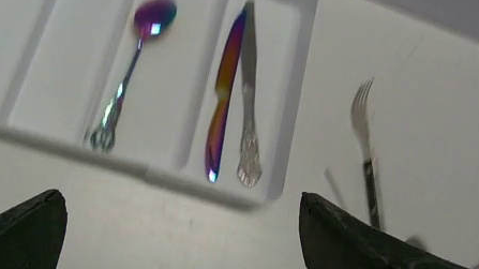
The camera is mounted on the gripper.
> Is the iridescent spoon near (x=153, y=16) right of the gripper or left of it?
left
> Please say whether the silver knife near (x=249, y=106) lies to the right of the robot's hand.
yes
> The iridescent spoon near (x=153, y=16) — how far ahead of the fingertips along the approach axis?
32.8 centimeters
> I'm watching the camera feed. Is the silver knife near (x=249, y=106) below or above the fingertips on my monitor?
above
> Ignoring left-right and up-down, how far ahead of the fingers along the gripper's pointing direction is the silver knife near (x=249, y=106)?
25.9 centimeters
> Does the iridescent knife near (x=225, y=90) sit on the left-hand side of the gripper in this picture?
no
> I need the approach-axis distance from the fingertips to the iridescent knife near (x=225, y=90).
26.9 centimeters
